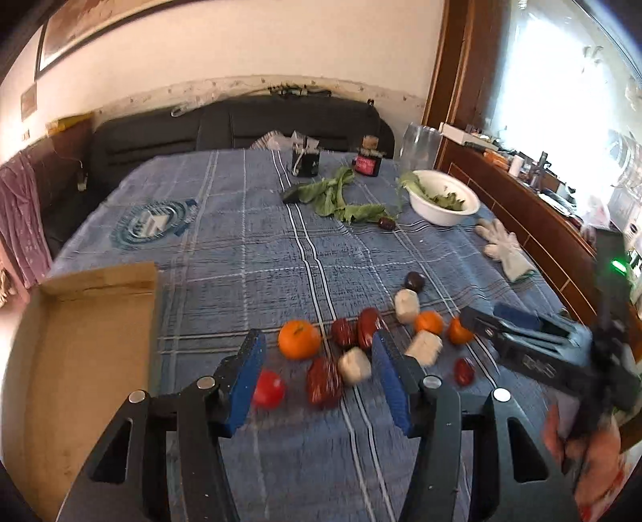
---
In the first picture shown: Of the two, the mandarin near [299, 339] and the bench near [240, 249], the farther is the bench.
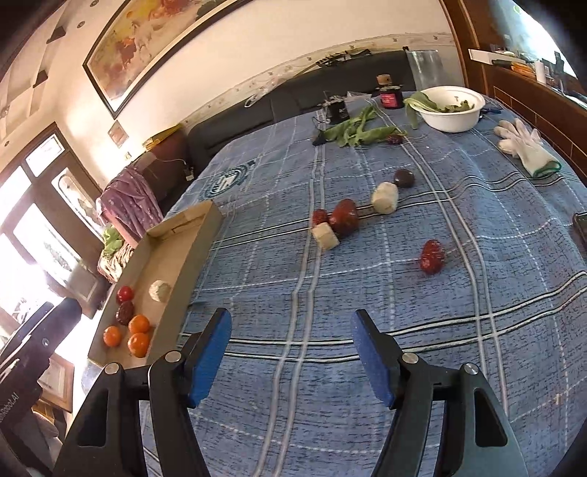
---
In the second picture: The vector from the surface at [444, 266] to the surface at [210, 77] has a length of 1918 mm.
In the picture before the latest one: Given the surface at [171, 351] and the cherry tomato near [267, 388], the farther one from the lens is the surface at [171, 351].
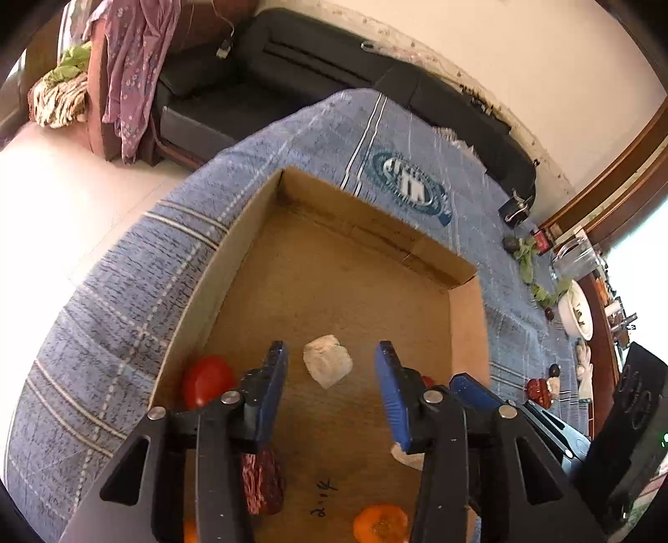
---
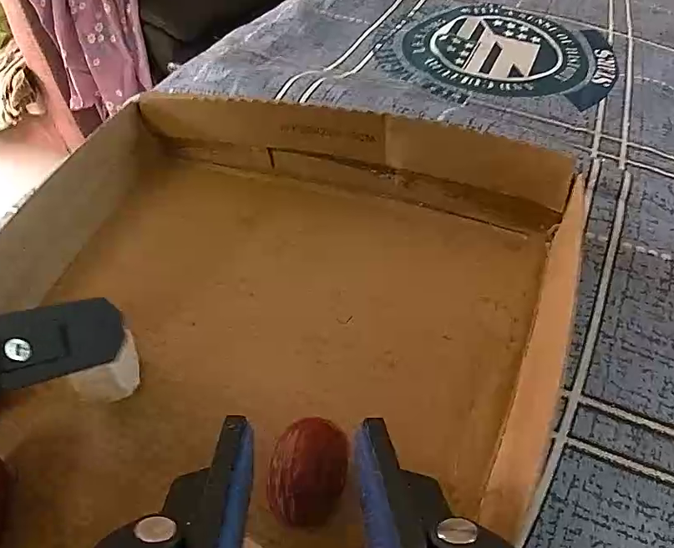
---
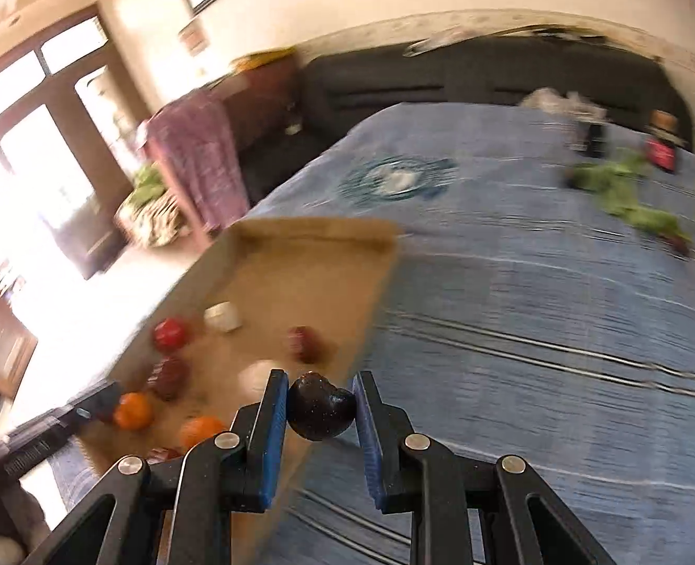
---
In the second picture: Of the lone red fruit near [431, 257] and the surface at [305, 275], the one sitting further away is the surface at [305, 275].
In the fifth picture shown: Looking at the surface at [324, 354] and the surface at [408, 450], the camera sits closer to the surface at [408, 450].
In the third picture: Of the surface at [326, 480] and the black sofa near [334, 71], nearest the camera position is the surface at [326, 480].
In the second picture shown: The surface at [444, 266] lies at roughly 158 mm from the camera.
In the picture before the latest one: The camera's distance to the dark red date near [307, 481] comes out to 128 mm.
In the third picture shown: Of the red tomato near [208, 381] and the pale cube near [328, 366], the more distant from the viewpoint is the pale cube.
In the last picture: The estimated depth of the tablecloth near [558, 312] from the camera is 210 mm.
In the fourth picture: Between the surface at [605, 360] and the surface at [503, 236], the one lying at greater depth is the surface at [503, 236].
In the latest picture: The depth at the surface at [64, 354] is 1589 mm.
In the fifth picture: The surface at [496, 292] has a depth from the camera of 241 mm.
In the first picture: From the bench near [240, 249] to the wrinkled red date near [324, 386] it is 201 mm.
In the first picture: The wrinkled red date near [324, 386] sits 167 mm from the camera.
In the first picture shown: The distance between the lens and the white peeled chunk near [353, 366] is 183 mm.
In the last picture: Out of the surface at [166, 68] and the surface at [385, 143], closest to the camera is the surface at [385, 143].
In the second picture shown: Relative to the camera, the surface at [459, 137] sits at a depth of 254 mm.
